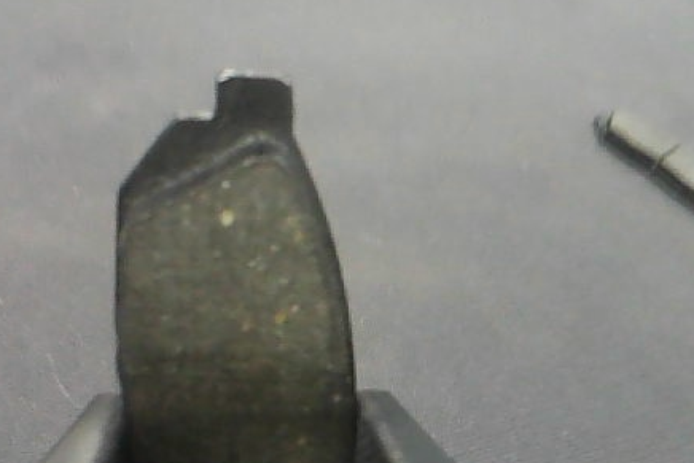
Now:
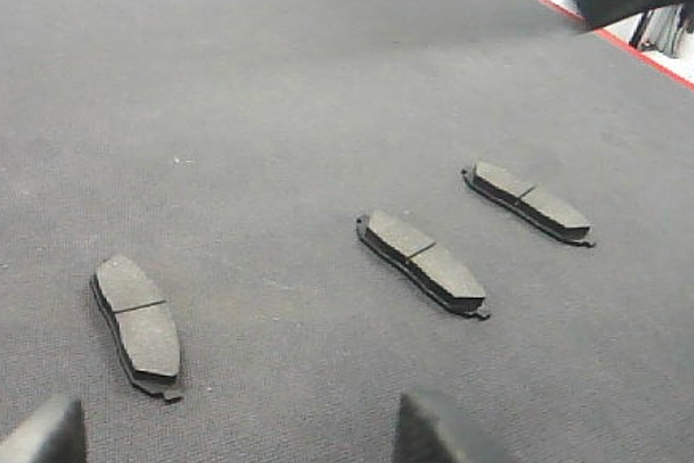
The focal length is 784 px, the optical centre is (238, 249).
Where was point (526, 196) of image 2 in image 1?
[667, 158]
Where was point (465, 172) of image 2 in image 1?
[598, 123]
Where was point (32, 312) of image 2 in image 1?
[100, 247]
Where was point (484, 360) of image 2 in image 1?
[601, 350]
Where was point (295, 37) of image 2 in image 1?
out of view
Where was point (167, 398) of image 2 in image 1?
hidden
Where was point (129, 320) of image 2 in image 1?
hidden
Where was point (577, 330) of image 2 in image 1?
out of view
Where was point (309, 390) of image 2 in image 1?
[398, 367]
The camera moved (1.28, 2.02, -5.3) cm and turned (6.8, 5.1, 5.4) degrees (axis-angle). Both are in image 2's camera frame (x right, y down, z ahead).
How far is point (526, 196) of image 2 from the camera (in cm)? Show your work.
Same point in image 1: (667, 158)
Lens distortion: small
Corrected for the turn = (667, 158) rotated by (-6.8, -5.1, -5.4) degrees = (571, 219)
Parallax in x = 571 − 526 = 45 px
Pixels from centre = 571 − 238 = 333 px
Depth = (focal length × move right − pixels from centre × move ahead) / parallax = (784 × 1.28 − 333 × (-5.3)) / 45 = (1003.52 − (-1764.9)) / 45 = 2768.42 / 45 = 61.5 cm
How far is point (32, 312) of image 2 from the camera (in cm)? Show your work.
Same point in image 1: (100, 247)
Lens distortion: small
Corrected for the turn = (100, 247) rotated by (-6.8, -5.1, -5.4) degrees = (30, 358)
Parallax in y = 358 − 312 = 46 px
Pixels from centre = 358 − 249 = 109 px
Depth = (focal length × move down − pixels from centre × move ahead) / parallax = (784 × 2.02 − 109 × (-5.3)) / 46 = (1583.68 − (-577.7)) / 46 = 2161.38 / 46 = 47.0 cm
